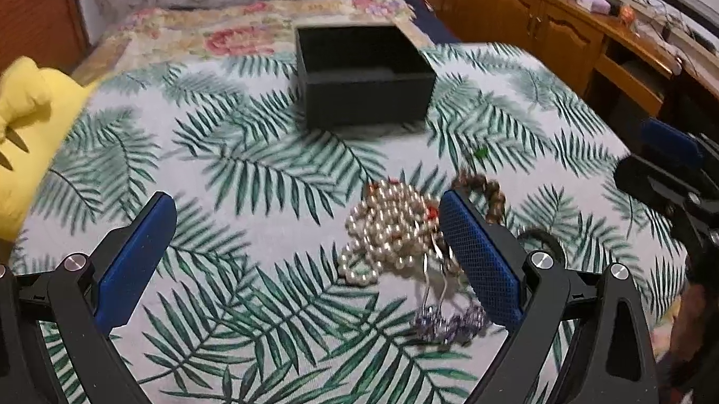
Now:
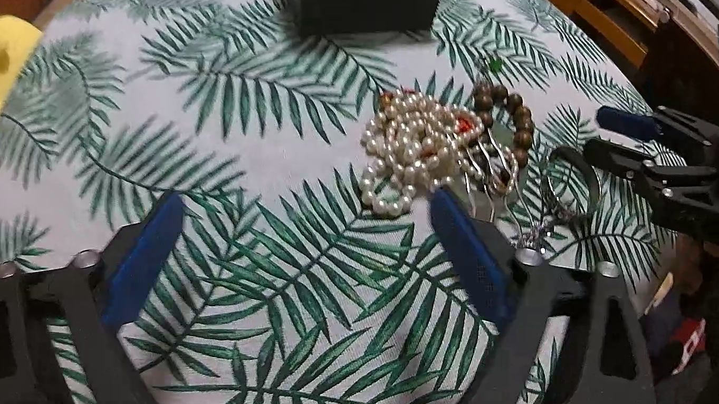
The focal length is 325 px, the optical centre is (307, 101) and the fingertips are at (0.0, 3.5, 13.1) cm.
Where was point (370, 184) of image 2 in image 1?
[346, 259]
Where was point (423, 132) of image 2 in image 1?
[396, 218]
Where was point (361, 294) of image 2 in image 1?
[327, 342]
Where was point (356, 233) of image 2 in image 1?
[330, 296]
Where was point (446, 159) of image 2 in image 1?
[408, 243]
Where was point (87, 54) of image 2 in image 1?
[127, 128]
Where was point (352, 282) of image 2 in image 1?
[321, 332]
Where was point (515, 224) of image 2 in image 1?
[470, 297]
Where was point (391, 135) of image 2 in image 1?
[369, 221]
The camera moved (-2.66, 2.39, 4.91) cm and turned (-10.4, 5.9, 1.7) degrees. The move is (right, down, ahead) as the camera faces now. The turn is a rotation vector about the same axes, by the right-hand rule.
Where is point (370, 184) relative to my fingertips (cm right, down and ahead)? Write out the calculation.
Match in image 1: (346, 259)
Lens distortion: significant, but it mostly cancels in the depth
Corrected for the turn = (346, 259) rotated by (10.4, -5.9, -1.7) degrees = (314, 190)
Shift in x = 314 - 370 = -56 px
Pixels from centre = 314 - 307 = 7 px
Depth = (focal length * move right - pixels from centre * move ahead) / shift = (325 * (-2.66) - 7 * 4.91) / (-56) = (-864.5 - 34.37) / (-56) = -898.87 / (-56) = 16.1 cm
Right of the camera ~ 3.2 cm
Down from the camera ~ 4.2 cm
From the fingertips = (right, down, depth) - fingertips = (3.2, 4.2, 16.1) - (0.0, 3.5, 13.1) = (3.2, 0.7, 3.0) cm
Is that point where the fingertips would close? no
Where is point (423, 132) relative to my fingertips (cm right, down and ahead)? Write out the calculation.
Match in image 1: (396, 218)
Lens distortion: small
Corrected for the turn = (396, 218) rotated by (10.4, -5.9, -1.7) degrees = (360, 151)
Shift in x = 360 - 423 = -63 px
Pixels from centre = 360 - 307 = 53 px
Depth = (focal length * move right - pixels from centre * move ahead) / shift = (325 * (-2.66) - 53 * 4.91) / (-63) = (-864.5 - 260.23) / (-63) = -1124.73 / (-63) = 17.9 cm
Right of the camera ~ 6.6 cm
Down from the camera ~ 1.7 cm
From the fingertips = (right, down, depth) - fingertips = (6.6, 1.7, 17.9) - (0.0, 3.5, 13.1) = (6.6, -1.8, 4.8) cm
Is that point where the fingertips would close? no
